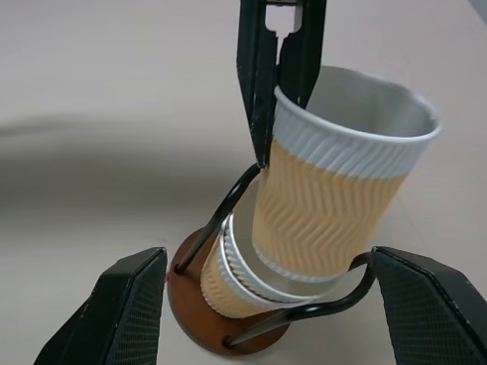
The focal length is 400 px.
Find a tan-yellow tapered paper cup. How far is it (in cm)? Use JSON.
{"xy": [345, 152], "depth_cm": 14.2}
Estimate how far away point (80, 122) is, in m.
0.34
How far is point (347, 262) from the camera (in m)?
0.19
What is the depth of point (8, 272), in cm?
27.8
